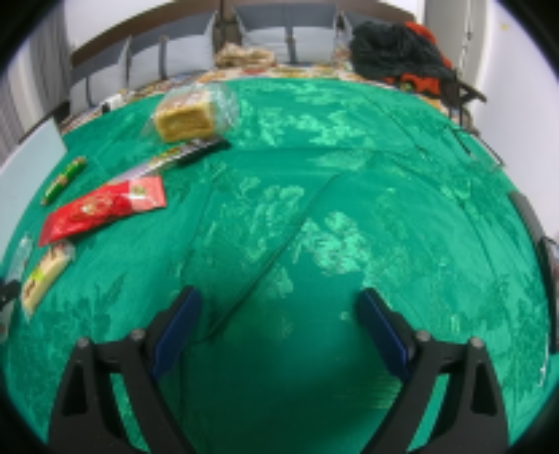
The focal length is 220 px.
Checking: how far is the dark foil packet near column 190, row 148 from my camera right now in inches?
7.2 in.
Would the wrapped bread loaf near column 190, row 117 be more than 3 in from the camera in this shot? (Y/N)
Y.
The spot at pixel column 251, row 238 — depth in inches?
5.5 in.
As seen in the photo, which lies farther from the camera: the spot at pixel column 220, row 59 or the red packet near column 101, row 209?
The spot at pixel column 220, row 59.
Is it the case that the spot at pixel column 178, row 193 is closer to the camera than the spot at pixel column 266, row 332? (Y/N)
N.
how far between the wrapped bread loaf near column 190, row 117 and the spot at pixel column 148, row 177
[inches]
3.6 in.
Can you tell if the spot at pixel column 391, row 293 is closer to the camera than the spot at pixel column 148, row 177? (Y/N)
Y.
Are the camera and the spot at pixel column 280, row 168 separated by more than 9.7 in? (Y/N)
N.
